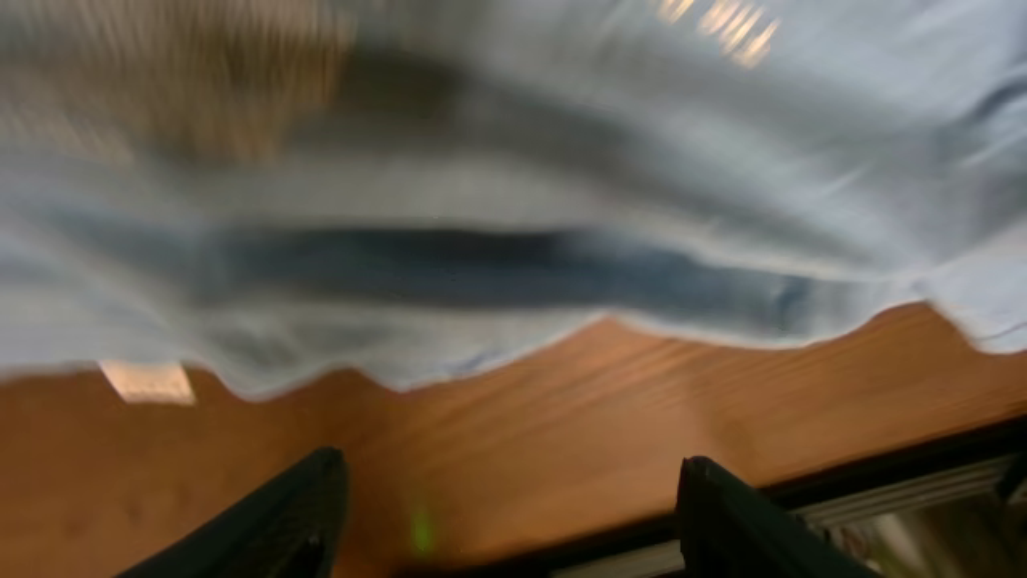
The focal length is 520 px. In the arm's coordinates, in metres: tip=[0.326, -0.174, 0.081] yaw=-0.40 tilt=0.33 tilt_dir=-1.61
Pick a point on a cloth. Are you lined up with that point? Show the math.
Cloth: at (722, 170)
Going straight down, the gripper lands at: (479, 208)
Offset right in the picture ≈ 0.074 m
Offset up in the picture ≈ 0.008 m
Picture right, in the arm's axes = (cos(yaw), sin(yaw)) = (cos(-0.40), sin(-0.40)) = (0.921, -0.389)
Picture up, in the arm's axes = (-sin(yaw), cos(yaw)) = (0.389, 0.921)
Move = offset right × picture right + offset up × picture up = 0.074 × (0.921, -0.389) + 0.008 × (0.389, 0.921) = (0.071, -0.021) m
New position = tip + move = (0.326, -0.174) + (0.071, -0.021) = (0.397, -0.195) m
Distance to move = √(0.071² + (-0.021)²) = 0.074 m
Lined up (within 0.02 m)? 0.074 ≥ 0.02, so no
